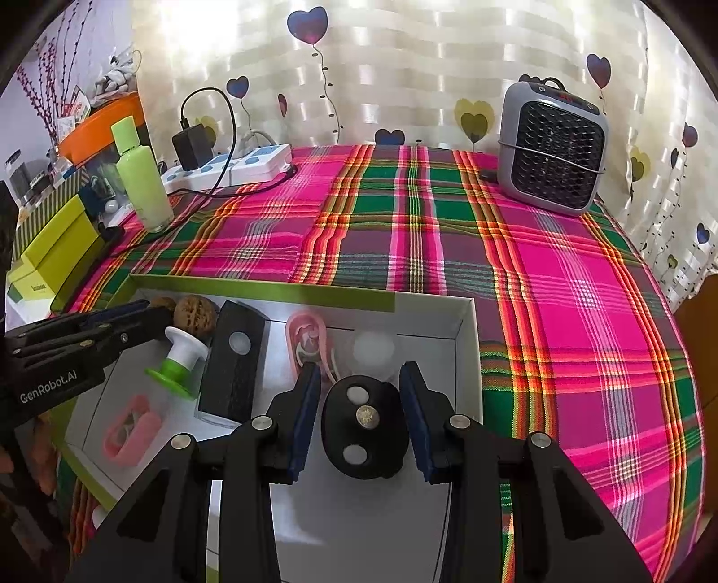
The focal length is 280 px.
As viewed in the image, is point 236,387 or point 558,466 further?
point 236,387

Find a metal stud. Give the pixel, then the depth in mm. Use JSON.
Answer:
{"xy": [367, 415], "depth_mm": 105}

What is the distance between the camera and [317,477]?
107mm

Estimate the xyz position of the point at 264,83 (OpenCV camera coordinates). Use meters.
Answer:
(-0.157, -0.368, 0.340)

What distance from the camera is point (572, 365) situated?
0.127 metres

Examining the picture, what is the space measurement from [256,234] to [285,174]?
0.134 meters

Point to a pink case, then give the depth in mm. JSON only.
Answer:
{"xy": [308, 345], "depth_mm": 135}

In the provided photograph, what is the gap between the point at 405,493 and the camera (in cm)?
9.9

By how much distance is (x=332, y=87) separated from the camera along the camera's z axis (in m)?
0.326

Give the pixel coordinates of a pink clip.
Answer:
[130,431]

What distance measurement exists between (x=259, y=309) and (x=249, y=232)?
111mm

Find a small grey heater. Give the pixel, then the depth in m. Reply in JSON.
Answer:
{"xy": [554, 148], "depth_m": 0.180}

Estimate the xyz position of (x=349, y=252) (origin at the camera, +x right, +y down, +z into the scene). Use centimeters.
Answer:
(-0.6, -3.6, 20.3)

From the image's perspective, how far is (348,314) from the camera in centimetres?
14.5

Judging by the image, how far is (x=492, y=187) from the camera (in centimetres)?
26.7

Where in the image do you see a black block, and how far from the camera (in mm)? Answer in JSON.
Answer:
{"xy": [234, 363], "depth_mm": 124}

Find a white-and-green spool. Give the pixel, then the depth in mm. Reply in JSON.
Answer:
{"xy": [180, 361], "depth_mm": 123}

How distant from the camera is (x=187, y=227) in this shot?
0.262m

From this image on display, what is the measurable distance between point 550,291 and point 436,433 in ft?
0.506

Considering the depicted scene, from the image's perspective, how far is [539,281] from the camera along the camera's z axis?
0.564 feet

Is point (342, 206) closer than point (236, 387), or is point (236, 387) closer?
point (236, 387)

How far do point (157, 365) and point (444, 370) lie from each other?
0.601 feet

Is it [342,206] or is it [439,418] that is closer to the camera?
[439,418]
